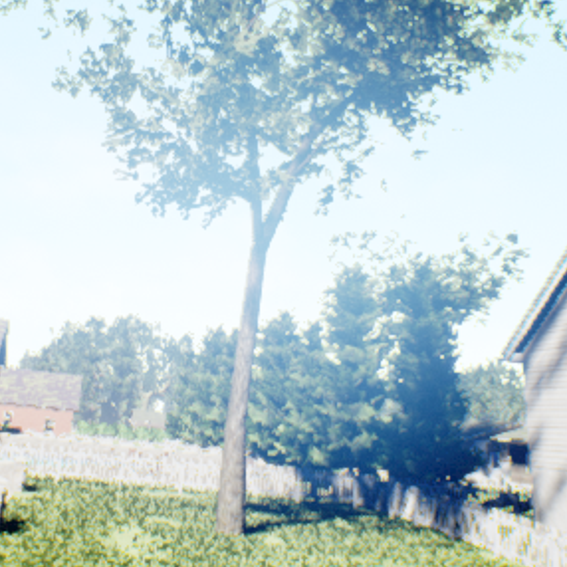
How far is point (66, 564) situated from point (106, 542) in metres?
2.76

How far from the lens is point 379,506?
3019cm

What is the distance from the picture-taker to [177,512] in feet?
71.2

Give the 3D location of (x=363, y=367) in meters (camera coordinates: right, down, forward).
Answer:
(4.29, 4.66, 40.05)

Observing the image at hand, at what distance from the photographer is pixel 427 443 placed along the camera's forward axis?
33870 mm

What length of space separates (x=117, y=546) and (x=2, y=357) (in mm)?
57099

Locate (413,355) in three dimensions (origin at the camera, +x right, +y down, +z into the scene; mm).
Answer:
(6255, 3416, 35192)

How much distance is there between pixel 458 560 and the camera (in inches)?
766

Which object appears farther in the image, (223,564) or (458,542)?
(458,542)

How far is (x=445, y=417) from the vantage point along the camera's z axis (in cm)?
3395

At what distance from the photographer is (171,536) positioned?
1696cm

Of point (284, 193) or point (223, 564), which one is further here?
point (284, 193)

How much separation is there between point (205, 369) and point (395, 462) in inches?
1487

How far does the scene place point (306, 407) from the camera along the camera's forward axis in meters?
42.2

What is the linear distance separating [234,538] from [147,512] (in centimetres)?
421

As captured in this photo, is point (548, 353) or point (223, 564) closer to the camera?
point (223, 564)

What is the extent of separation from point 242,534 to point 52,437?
39366 millimetres

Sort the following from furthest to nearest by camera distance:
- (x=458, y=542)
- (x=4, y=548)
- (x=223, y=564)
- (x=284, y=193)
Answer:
(x=458, y=542), (x=284, y=193), (x=223, y=564), (x=4, y=548)

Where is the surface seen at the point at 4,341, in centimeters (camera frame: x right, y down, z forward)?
(-2971, 602, 6415)

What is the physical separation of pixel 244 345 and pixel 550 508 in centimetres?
1022

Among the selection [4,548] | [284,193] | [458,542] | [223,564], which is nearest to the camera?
[4,548]

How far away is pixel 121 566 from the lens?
12.8 m

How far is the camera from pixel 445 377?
35082 millimetres
